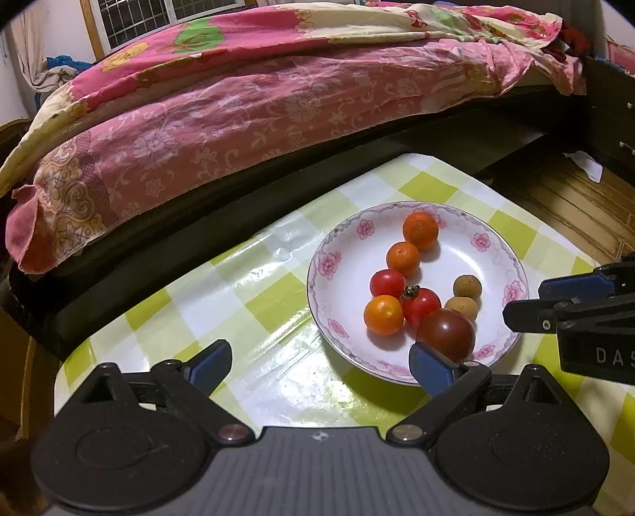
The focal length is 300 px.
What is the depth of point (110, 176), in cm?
22.9
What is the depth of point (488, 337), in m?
0.200
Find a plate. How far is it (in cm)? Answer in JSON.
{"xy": [492, 233], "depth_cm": 24.1}
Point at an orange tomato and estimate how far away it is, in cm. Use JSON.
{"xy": [384, 316], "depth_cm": 20.9}
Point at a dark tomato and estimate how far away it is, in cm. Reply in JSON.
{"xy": [447, 334], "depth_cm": 17.9}
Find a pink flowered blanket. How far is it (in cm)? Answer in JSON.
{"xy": [238, 103], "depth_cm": 26.4}
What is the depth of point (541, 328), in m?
0.122
